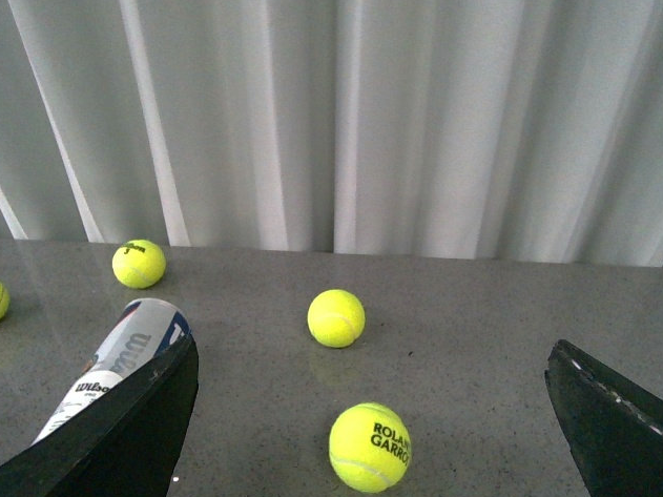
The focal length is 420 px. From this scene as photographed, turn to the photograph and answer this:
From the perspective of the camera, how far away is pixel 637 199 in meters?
0.643

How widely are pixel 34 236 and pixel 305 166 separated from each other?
514 mm

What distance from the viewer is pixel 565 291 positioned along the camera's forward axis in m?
0.612

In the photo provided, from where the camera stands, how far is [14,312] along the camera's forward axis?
0.559 meters

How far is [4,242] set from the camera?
2.396 ft

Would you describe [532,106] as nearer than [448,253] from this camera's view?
Yes

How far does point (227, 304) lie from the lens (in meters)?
0.577

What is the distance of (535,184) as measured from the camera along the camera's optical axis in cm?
65.3

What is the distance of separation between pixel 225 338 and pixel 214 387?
0.077 metres

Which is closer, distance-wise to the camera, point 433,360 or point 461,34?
point 433,360

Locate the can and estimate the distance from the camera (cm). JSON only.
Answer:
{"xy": [117, 359], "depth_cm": 33.0}

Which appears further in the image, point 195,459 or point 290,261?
point 290,261

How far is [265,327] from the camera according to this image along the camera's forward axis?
1.751ft

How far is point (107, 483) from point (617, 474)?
0.299 ft

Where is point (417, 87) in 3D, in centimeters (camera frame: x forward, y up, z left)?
(58.1, 22.3, -11.9)

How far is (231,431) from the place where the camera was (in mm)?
397

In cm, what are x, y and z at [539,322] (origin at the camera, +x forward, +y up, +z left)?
(55.0, -9.8, -27.6)

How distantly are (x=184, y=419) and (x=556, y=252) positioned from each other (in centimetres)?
71.6
